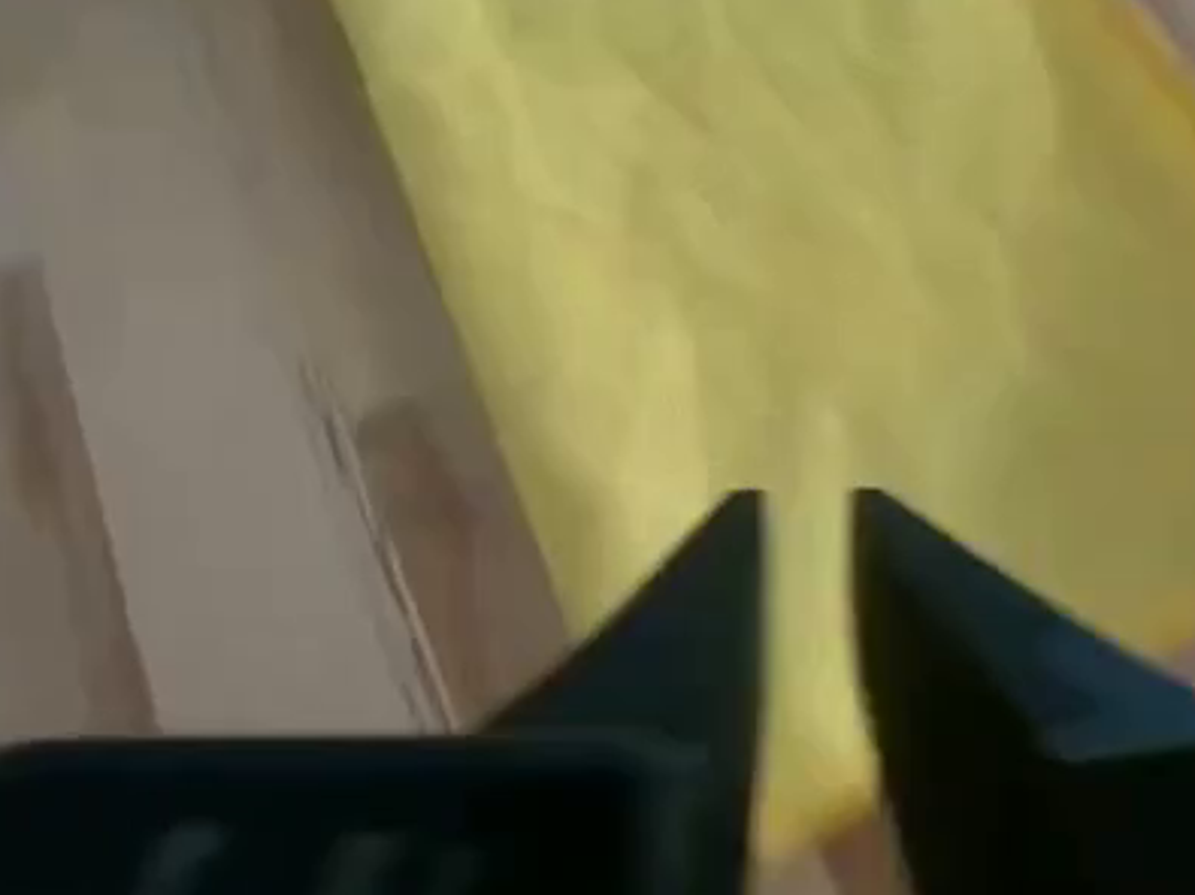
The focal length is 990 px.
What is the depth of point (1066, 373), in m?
0.177
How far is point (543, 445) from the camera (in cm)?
17.2
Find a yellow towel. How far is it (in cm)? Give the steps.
Location: (866, 234)
Endpoints: (472, 363), (1142, 18)
Apparent size = sqrt((1142 - 472)^2 + (363 - 18)^2) = 754 px
True size: about 15.1 cm
Distance = focal length * true size / apparent size = 990 * 15.1 / 754 = 19.8 cm
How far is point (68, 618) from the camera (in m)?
0.162
